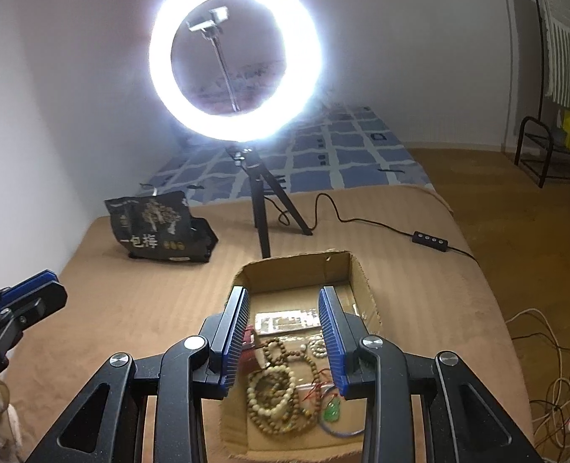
### Given the green pendant located at x=333, y=413 and pixel x=425, y=187, return the one closer to the camera.
A. the green pendant located at x=333, y=413
B. pixel x=425, y=187
A.

### Say the depth of the cardboard box located at x=356, y=280.
A. 34.1 centimetres
B. 19.3 centimetres
A.

### Estimate how far from the lens pixel x=424, y=329 is.
A. 234.7 centimetres
B. 117.9 centimetres
C. 59.2 centimetres
D. 29.7 centimetres
D.

### Tell me if pixel x=141, y=385 is beyond 4 centimetres from the camera.
A. No
B. Yes
B.

